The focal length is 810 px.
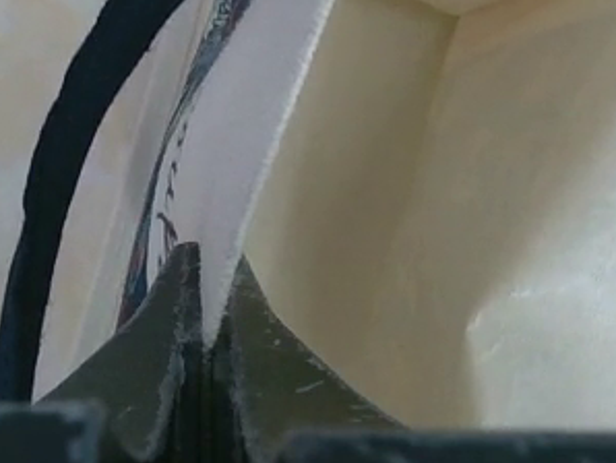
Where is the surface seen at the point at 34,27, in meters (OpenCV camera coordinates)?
(-0.122, -0.090, 0.342)

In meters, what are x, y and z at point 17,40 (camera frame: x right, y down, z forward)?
(-0.128, -0.084, 0.340)

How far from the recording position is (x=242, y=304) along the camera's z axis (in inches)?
4.54

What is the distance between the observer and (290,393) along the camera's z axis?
3.35 inches

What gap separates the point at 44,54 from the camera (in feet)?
1.126

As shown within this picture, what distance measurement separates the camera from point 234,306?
11.4cm

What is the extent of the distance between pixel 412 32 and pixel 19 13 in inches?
6.74

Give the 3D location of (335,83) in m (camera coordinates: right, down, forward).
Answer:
(0.011, -0.061, 0.330)

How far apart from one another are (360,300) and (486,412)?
8.2cm

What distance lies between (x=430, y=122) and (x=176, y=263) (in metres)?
0.218

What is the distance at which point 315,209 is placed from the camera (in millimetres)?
330

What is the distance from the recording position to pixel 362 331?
0.333 meters

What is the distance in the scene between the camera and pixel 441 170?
1.052 ft

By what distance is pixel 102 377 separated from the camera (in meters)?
0.088

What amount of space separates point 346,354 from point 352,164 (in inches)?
3.01

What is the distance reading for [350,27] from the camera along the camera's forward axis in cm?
32.9
